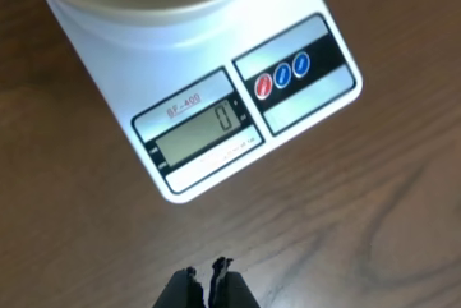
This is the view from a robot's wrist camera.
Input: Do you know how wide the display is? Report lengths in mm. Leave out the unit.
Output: 20
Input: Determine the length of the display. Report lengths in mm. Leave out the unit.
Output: 53
